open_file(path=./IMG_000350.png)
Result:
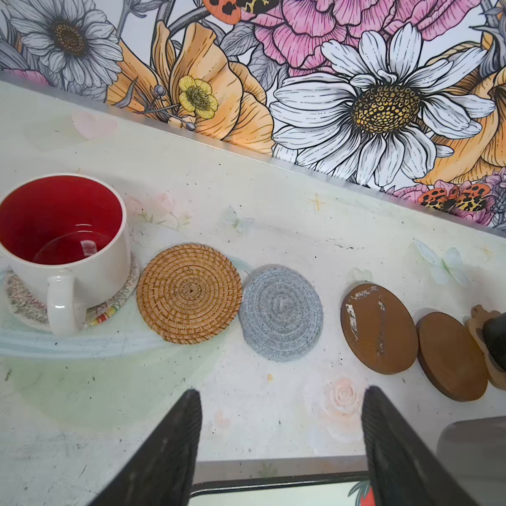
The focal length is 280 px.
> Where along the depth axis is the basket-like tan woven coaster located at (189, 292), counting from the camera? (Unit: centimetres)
About 30.5 centimetres.
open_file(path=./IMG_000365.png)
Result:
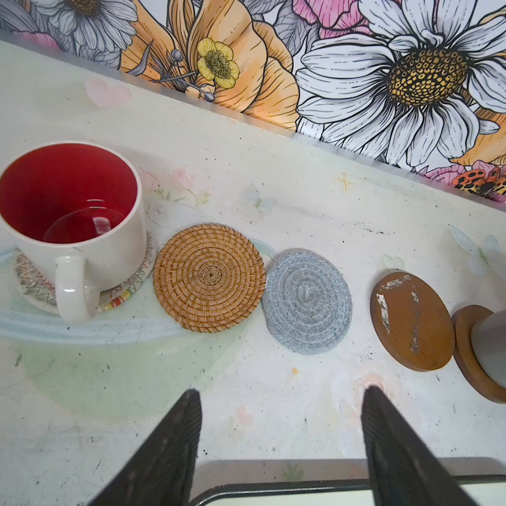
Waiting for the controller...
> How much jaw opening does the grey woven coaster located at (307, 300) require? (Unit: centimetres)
About 10.3 centimetres.
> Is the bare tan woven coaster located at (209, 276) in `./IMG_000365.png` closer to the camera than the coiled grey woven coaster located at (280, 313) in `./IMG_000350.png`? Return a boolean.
True
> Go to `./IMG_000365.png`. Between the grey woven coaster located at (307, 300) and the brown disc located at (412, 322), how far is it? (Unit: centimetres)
About 13.1 centimetres.
